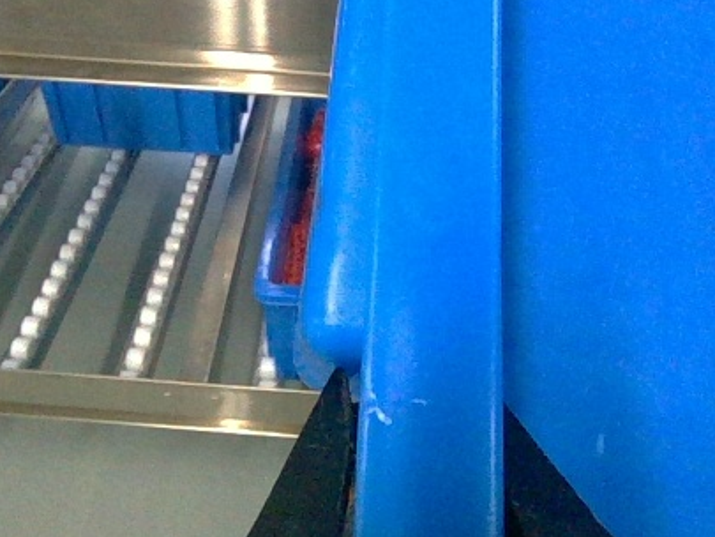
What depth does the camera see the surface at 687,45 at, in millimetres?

277 millimetres.

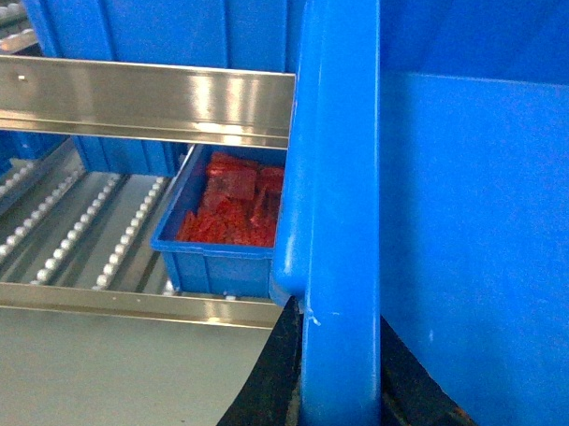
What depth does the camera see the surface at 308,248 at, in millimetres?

77 millimetres.

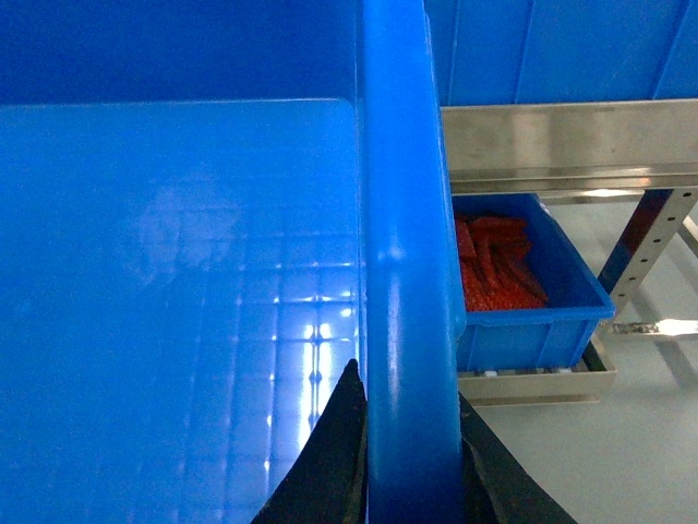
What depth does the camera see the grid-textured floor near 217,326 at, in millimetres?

239 millimetres.

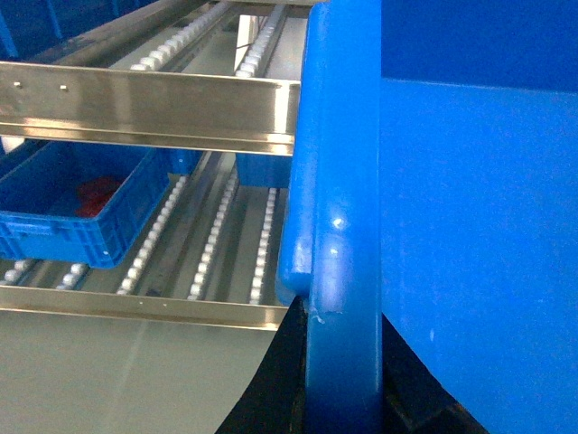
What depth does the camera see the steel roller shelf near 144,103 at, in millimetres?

482 millimetres.

